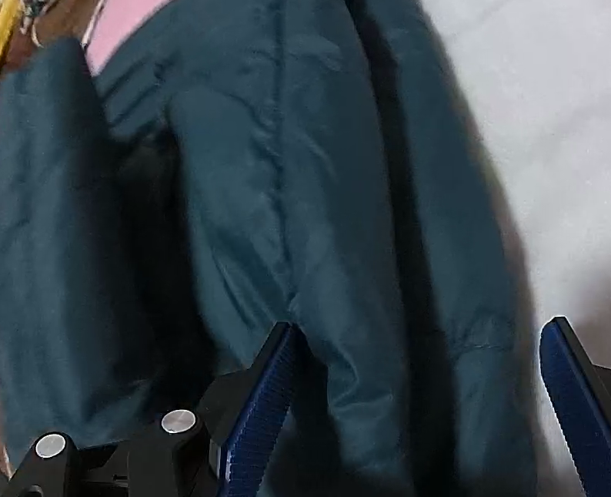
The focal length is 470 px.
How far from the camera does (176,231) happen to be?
0.642ft

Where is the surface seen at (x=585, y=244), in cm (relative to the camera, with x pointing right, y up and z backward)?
(10.2, 0.1, -15.2)

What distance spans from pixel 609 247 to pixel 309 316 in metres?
0.109

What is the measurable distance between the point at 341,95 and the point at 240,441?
0.420 feet

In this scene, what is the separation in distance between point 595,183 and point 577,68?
55 millimetres

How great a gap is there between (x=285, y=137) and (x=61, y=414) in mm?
125

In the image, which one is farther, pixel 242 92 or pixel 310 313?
pixel 242 92

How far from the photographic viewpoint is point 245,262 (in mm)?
168

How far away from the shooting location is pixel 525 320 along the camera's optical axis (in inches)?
6.39

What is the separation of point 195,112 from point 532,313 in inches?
6.36

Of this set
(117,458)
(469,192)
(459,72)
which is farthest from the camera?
(459,72)

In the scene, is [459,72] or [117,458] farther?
[459,72]

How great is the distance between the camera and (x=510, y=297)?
0.152m

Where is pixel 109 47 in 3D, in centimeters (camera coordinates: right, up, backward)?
(-31.2, 28.9, -63.1)

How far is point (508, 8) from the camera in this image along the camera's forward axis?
0.200 m

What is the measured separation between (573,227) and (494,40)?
0.105m

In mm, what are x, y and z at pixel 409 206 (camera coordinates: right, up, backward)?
(38, 16, -171)

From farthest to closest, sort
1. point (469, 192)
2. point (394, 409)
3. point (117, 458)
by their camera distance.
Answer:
point (469, 192) → point (394, 409) → point (117, 458)

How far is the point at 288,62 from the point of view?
176 mm

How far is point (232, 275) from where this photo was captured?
17.0 cm

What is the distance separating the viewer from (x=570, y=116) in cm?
16.7

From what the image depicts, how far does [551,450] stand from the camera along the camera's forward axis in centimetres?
14.4

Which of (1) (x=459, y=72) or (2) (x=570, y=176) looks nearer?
(2) (x=570, y=176)
